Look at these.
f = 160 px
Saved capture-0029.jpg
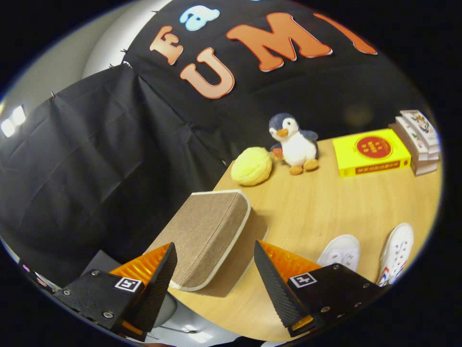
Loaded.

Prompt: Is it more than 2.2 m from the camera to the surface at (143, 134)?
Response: no

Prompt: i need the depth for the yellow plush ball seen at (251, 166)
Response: about 0.567 m

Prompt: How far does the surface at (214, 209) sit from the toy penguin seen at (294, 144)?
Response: about 0.364 m

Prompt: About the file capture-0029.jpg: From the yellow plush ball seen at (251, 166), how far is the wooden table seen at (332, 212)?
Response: about 0.331 m

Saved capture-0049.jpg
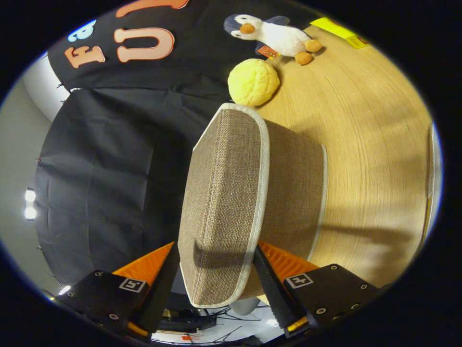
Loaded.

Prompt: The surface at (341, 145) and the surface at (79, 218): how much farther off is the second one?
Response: about 0.456 m

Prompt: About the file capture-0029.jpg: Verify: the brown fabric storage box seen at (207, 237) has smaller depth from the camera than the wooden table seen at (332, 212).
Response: yes

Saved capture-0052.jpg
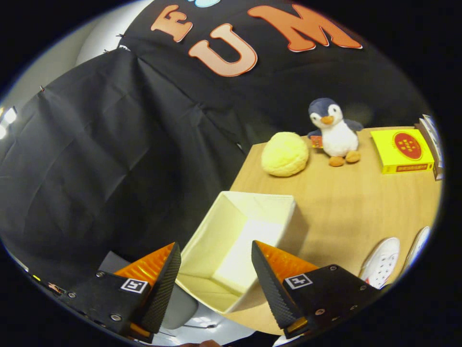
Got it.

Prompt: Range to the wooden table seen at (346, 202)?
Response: about 0.332 m

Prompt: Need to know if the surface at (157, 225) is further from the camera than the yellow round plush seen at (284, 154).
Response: yes

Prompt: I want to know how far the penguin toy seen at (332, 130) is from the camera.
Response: about 0.383 m

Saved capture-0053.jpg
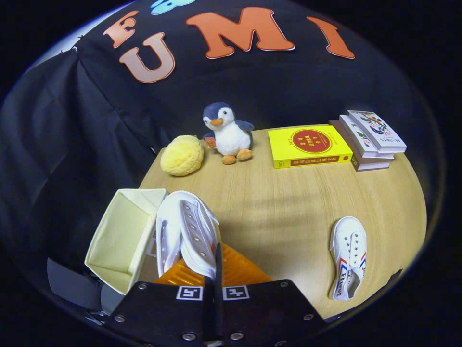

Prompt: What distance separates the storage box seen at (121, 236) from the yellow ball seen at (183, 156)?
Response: about 0.354 m

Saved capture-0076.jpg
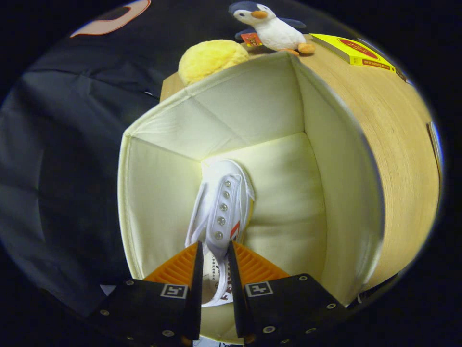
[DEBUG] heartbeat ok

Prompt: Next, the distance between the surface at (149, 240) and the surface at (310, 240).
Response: about 0.204 m

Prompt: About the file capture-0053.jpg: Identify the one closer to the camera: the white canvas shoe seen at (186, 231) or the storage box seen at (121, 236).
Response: the white canvas shoe

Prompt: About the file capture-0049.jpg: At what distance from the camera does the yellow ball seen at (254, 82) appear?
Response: about 0.325 m

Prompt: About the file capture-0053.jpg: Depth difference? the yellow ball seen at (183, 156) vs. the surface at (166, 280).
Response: about 0.439 m

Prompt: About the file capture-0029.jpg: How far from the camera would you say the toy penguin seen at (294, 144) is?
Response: about 0.499 m

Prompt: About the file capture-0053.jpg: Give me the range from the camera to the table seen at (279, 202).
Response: about 0.391 m

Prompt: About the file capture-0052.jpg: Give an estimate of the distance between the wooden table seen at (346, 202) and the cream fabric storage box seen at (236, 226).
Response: about 0.326 m

